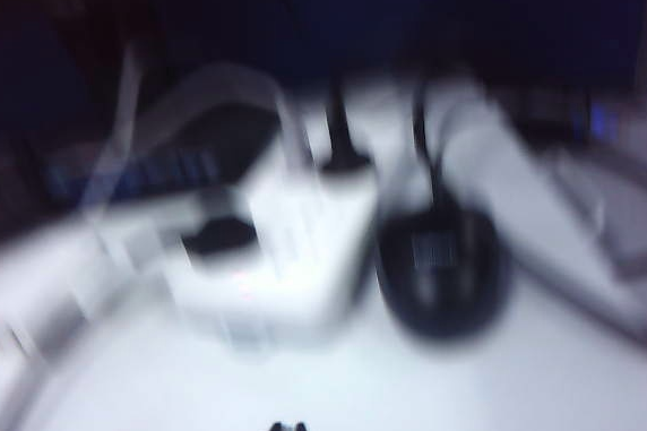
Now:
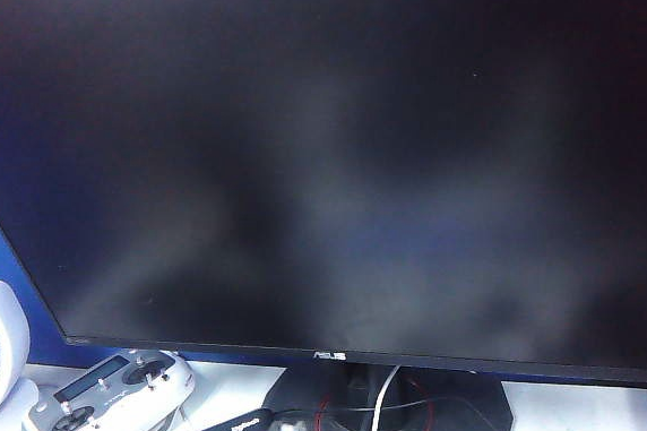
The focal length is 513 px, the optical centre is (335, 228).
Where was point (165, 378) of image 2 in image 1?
out of view
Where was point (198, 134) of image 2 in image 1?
out of view
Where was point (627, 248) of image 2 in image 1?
out of view
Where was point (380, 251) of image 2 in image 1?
out of view
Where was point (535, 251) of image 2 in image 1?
out of view
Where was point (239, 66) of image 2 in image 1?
out of view
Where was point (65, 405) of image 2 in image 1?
out of view
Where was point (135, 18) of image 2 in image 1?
out of view
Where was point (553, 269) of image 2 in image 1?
out of view
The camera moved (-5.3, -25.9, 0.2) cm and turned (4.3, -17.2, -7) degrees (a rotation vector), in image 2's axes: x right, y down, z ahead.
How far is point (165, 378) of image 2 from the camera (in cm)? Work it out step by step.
Match in image 1: out of view, so can't triangulate
Depth by eye ≈ 59.7 cm
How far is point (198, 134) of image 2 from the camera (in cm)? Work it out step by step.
Match in image 1: out of view, so can't triangulate
Depth by eye ≈ 35.3 cm
